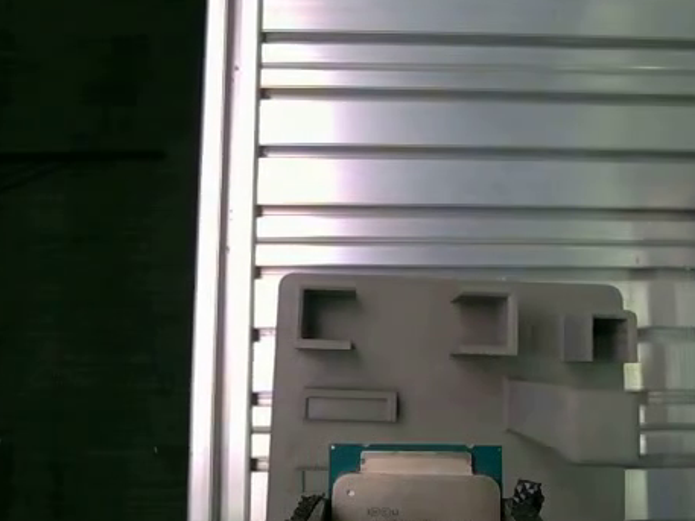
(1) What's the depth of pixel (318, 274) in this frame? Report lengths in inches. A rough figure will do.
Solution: 15 inches
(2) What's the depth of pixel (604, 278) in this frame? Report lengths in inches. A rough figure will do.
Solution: 15 inches
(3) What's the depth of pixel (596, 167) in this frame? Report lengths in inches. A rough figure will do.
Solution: 15 inches
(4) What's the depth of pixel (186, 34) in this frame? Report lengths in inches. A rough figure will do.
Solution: 51 inches
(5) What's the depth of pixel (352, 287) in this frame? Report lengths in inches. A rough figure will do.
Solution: 13 inches
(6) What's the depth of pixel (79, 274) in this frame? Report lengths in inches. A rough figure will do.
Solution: 49 inches
